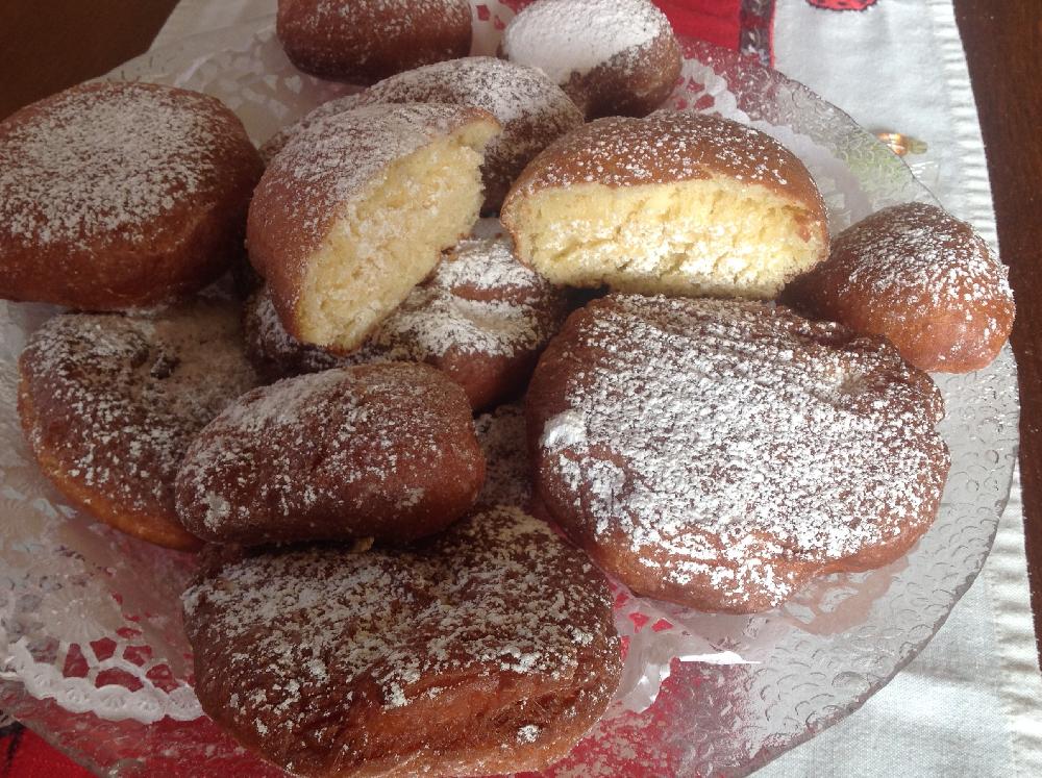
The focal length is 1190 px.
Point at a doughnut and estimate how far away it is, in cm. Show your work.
Position in the image: (729, 448)
Edge pixels: (529, 420), (945, 476)
Size in the image = √((945 − 529)² + (476 − 420)²) = 420 px
Actual size ≈ 9.0 cm
Depth = focal length × actual size ÷ size in the image = 1190 × 9.0 ÷ 420 = 25.5 cm
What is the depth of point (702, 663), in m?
0.266
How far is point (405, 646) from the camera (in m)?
0.219
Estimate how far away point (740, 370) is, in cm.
26.2
